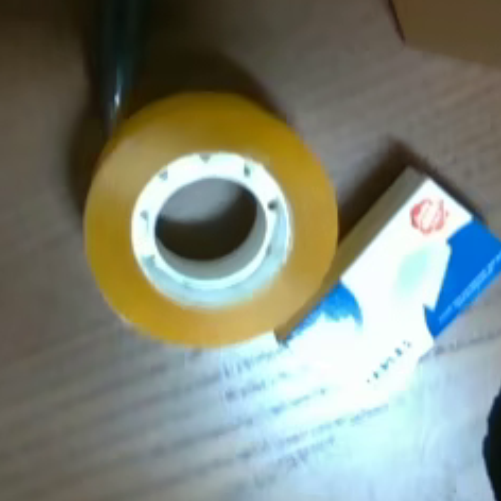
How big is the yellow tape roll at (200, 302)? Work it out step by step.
Real span ≈ 5.4 cm
Edge pixels: (85, 219), (336, 219)
Span in pixels = 336 − 85 = 251 px
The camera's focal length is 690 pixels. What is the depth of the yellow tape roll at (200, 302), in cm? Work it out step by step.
Distance from the camera = focal length × real span / span in pixels = 690 × 5.4 / 251 = 14.8 cm
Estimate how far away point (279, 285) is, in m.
0.152
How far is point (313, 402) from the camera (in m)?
0.181
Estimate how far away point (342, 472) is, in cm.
18.7
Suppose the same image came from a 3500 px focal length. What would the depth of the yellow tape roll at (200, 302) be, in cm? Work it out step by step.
Distance from the camera = focal length × real span / span in pixels = 3500 × 5.4 / 251 = 75.3 cm
